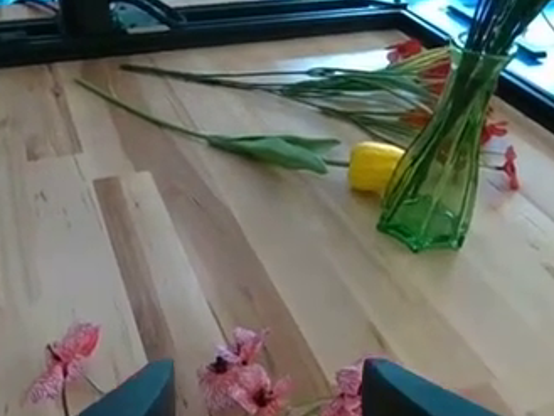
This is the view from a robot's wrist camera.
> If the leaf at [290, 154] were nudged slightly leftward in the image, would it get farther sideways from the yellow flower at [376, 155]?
yes
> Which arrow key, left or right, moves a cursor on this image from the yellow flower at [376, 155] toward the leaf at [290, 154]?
left
